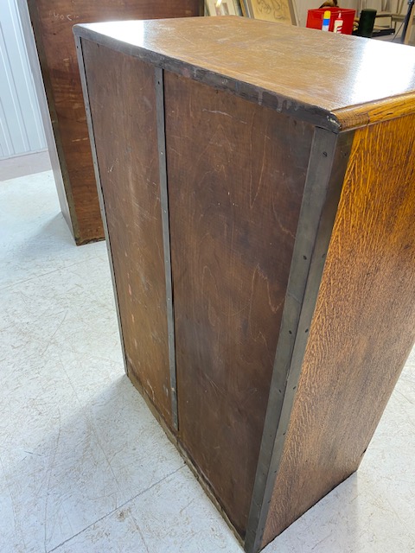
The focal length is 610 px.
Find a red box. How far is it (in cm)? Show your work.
Location: (334, 14)
Edges: (307, 17), (354, 20)
Apparent span = √((354 - 307)² + (20 - 17)²) = 47 px
True span ≈ 31.6 cm
Distance = focal length · true span / apparent span = 610 · 31.6 / 47 = 410.1 cm
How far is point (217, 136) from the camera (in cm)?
131.9
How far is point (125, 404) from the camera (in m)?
2.43
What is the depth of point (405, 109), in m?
1.15
